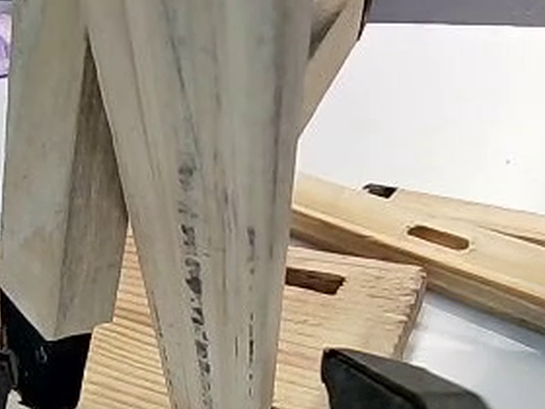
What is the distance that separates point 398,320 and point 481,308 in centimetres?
6.6

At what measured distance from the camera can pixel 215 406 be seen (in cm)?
17.5

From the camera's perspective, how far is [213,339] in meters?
0.154

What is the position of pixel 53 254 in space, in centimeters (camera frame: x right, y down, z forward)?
(-5.0, 1.0, 12.9)

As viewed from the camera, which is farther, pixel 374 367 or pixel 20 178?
pixel 20 178

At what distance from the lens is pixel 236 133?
110 mm

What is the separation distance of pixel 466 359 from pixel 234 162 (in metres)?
0.188

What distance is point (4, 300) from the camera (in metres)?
0.139

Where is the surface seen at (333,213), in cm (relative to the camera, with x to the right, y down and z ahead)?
(3.1, 0.6, 32.4)

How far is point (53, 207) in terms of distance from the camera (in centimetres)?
12.6

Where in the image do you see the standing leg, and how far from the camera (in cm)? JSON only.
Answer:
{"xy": [181, 115], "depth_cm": 11.0}

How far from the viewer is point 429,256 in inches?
11.43

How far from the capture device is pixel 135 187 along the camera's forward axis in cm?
12.8

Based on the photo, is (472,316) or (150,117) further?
(472,316)

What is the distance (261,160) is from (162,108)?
0.81 inches

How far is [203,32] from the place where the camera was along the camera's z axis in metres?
0.098

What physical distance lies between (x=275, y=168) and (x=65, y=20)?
4.8 centimetres
